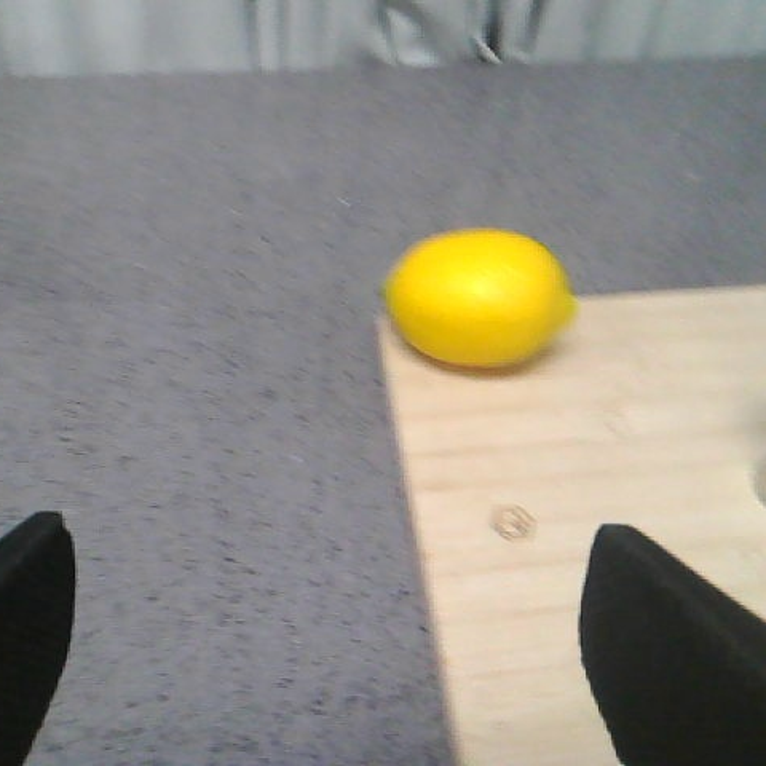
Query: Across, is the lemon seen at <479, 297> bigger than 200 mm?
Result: no
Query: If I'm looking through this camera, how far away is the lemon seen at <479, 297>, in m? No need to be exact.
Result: 0.35 m
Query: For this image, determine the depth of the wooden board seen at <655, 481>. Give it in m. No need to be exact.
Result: 0.35 m
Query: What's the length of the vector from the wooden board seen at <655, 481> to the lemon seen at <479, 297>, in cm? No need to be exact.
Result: 11 cm
